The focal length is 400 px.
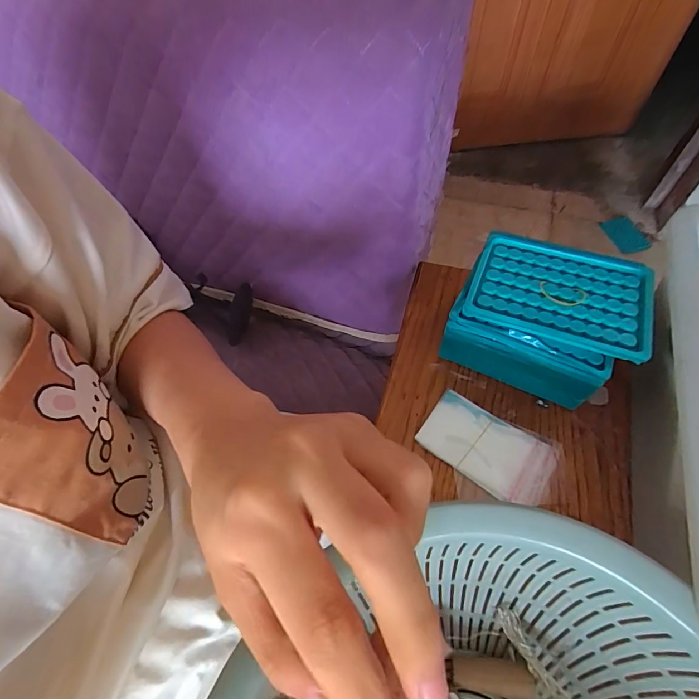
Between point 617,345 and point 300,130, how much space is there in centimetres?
31.0

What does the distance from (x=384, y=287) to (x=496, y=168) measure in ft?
3.488

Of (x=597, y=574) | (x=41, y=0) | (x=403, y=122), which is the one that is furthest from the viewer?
(x=41, y=0)

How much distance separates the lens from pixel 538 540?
21.4cm

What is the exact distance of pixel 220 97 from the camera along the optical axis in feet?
1.155

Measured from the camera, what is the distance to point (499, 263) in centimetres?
33.6

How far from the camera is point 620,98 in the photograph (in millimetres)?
1175

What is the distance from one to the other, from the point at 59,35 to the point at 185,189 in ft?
0.527

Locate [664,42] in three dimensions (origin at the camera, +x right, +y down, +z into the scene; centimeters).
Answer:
(83.1, -81.2, 104.5)

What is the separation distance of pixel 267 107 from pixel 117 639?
15.94 inches

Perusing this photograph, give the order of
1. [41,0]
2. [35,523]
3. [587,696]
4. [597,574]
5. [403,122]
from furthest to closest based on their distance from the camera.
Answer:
[41,0], [403,122], [587,696], [597,574], [35,523]

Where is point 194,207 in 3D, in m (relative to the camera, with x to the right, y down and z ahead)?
(-0.174, -0.160, 0.446)

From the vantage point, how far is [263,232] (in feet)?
1.450

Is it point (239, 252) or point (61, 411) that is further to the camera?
point (239, 252)

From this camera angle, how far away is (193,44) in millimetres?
333

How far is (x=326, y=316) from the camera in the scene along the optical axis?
0.522 metres

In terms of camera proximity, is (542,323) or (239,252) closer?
(542,323)

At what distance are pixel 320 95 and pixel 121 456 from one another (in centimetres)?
30.2

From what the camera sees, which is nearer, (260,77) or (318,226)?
(260,77)

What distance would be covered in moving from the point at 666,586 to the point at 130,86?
1.787 feet

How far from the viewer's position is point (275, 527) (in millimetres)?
112

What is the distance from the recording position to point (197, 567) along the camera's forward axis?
273mm

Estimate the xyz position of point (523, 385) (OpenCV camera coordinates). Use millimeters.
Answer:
(160, 33, 365)
